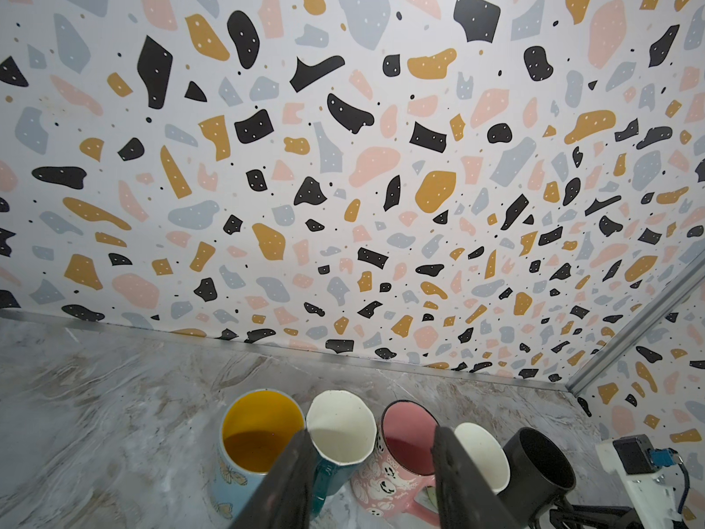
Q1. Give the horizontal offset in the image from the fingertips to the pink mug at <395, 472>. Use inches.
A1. right 1.0 in

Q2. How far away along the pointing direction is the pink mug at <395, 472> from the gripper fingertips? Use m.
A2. around 0.143 m

